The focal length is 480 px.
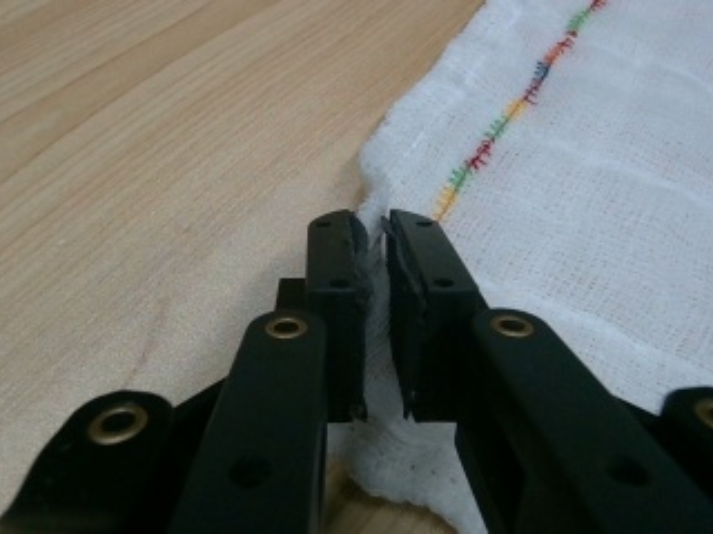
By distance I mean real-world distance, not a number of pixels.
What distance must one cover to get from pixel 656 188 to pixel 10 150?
0.562ft

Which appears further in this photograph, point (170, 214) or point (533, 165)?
point (533, 165)

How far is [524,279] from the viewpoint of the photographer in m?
0.11

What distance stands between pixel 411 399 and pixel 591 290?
0.06m

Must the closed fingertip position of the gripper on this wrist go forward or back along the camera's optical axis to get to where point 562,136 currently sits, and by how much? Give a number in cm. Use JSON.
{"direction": "forward", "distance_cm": 2.9}

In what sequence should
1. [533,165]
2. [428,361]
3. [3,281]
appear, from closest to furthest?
[428,361] < [3,281] < [533,165]

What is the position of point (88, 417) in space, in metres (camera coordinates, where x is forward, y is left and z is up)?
(0.060, 0.034, -0.019)

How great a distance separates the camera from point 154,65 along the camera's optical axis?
0.444ft

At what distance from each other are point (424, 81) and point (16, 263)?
0.12 meters

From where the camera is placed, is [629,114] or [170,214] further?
[629,114]

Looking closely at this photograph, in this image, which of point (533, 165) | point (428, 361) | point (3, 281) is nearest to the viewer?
point (428, 361)

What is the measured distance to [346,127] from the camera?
13.3 centimetres

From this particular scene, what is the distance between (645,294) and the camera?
12.0 cm

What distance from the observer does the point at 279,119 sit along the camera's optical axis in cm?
13.2

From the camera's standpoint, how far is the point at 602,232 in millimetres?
127

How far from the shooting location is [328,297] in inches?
2.98

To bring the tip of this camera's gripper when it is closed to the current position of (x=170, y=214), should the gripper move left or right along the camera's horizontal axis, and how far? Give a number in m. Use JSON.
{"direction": "left", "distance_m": 0.050}

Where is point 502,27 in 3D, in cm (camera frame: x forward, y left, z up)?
(16.2, -4.8, 8.0)

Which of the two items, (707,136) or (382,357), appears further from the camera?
(707,136)

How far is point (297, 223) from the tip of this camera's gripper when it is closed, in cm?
2.6

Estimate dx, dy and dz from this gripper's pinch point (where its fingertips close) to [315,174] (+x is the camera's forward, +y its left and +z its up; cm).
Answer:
(1.1, 1.6, 3.0)

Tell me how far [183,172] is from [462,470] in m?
0.09

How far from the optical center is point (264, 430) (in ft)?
0.18

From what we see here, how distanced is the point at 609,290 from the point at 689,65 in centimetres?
9.9

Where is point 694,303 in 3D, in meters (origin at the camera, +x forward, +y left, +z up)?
(0.121, -0.082, -0.009)

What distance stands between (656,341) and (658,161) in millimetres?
58

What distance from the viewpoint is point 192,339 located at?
100mm
